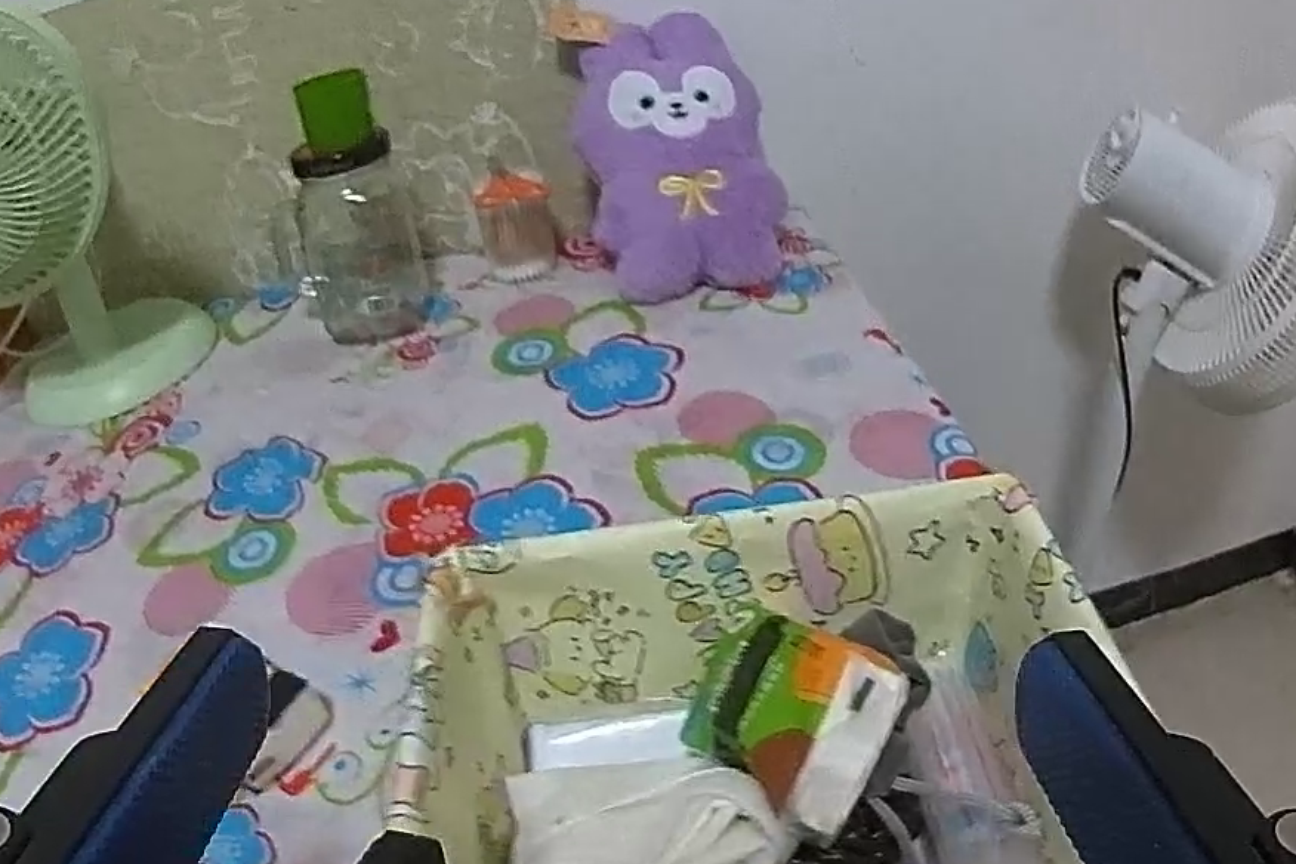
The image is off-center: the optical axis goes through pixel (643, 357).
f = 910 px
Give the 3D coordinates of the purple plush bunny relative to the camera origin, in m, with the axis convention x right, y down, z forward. (0.031, -0.147, 0.618)
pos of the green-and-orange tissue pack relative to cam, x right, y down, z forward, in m (0.043, 0.088, 0.238)
